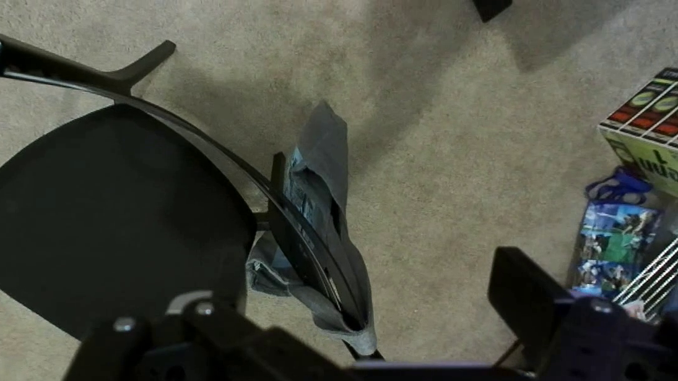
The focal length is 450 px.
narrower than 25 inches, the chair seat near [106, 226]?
Yes

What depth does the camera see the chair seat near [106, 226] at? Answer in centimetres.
About 78.2 centimetres.

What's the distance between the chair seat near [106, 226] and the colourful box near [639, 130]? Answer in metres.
It's about 1.330 metres.

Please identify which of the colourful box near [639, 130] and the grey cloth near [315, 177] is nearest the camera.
Should be the grey cloth.

